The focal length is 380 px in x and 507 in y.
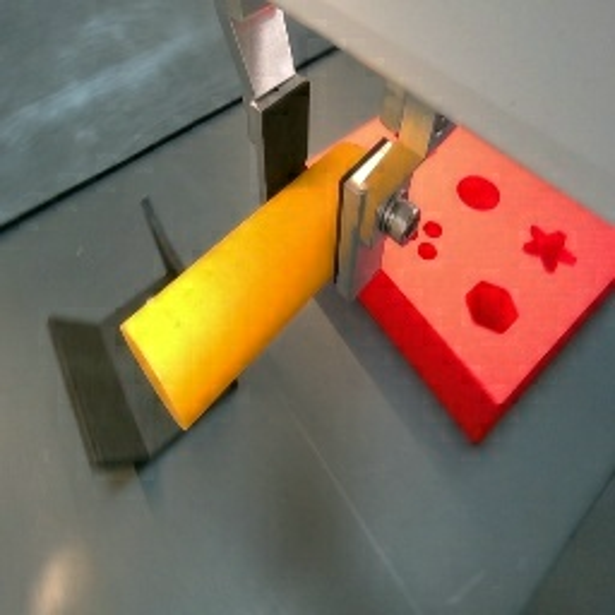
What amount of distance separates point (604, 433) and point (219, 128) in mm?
459

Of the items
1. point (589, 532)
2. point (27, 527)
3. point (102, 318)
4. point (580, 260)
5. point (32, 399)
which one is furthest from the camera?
point (102, 318)

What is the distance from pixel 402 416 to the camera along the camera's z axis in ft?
0.94

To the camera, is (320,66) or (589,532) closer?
(589,532)

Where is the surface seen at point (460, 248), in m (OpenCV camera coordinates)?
(0.126, -0.035, 0.296)

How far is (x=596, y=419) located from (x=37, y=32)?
613mm

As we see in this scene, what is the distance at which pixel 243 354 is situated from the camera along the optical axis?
12.6 cm

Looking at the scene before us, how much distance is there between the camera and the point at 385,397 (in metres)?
0.29

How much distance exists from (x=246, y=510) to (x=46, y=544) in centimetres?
13.9

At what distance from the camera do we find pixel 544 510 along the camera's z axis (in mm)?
249

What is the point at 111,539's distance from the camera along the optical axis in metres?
0.26

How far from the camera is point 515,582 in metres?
0.23

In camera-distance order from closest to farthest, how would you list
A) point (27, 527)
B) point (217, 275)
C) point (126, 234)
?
point (217, 275) → point (27, 527) → point (126, 234)

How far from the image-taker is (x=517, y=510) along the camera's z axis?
0.820ft

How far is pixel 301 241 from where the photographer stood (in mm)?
136

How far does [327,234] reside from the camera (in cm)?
14.2

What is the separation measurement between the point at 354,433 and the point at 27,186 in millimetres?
409

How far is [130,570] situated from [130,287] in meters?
0.20

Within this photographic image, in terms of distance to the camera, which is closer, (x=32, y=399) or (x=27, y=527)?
(x=27, y=527)

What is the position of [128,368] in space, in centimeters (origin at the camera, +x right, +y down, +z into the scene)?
(-14.4, 3.8, 31.2)

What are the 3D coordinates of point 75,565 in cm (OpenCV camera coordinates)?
(-15.1, 13.0, 24.9)

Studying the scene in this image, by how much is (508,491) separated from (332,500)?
4.76 inches

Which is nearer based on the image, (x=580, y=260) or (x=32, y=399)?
(x=580, y=260)
